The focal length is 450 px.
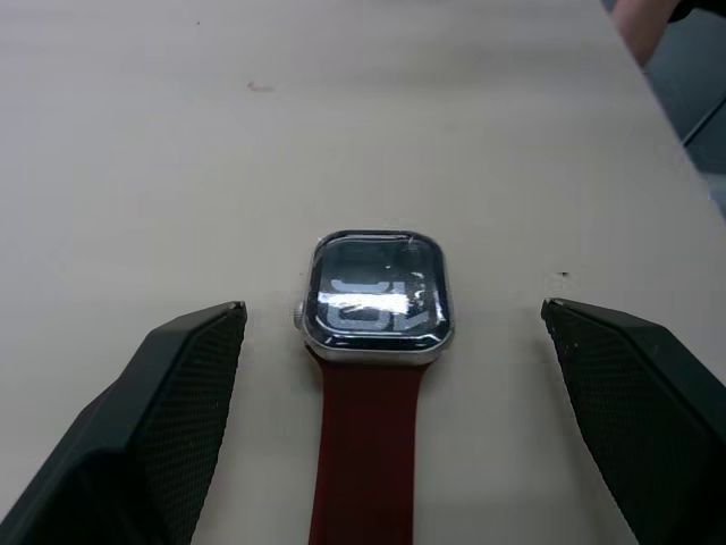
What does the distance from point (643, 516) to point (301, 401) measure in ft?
0.232

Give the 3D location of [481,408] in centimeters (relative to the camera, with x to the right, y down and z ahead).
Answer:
(2.9, 3.2, 10.5)

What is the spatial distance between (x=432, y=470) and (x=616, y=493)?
3.5cm

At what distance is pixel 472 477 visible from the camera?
3.79 inches

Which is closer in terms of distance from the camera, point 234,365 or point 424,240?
point 234,365

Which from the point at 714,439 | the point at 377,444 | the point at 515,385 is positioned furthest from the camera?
the point at 515,385

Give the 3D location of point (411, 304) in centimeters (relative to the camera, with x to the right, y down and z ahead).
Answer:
(1.2, 0.7, 10.5)

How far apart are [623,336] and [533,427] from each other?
39 millimetres

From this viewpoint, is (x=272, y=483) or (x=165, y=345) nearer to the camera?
(x=165, y=345)

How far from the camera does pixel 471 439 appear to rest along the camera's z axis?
10.1 centimetres

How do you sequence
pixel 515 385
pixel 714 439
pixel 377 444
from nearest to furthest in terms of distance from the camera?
pixel 714 439
pixel 377 444
pixel 515 385

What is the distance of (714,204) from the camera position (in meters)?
0.149

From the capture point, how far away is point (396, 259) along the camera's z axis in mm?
114

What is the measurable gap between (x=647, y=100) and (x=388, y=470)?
20.0 cm

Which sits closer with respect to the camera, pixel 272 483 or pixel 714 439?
pixel 714 439

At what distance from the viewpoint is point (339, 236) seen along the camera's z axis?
0.113 m

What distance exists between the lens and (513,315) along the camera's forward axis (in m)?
0.120

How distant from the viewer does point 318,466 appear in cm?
9.3

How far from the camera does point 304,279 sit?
12.9cm

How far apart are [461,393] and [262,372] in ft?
0.162

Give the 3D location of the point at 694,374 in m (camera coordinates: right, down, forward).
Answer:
(0.050, 0.015, 0.064)

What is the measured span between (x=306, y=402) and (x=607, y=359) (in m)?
0.066

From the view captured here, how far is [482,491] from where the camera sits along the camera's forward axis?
94 millimetres
